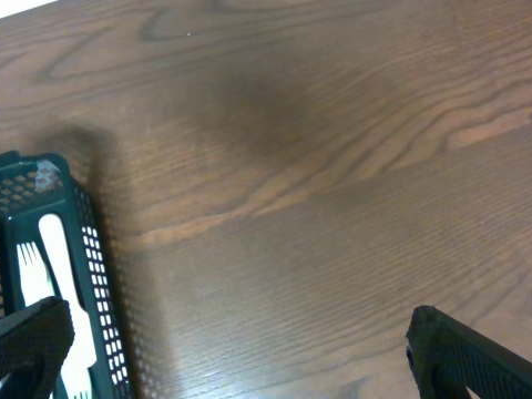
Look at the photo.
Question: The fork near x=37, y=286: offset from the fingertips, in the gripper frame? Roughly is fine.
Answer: Left 0.20 m, down 0.16 m and forward 0.22 m.

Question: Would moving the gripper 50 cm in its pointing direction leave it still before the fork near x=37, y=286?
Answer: No.

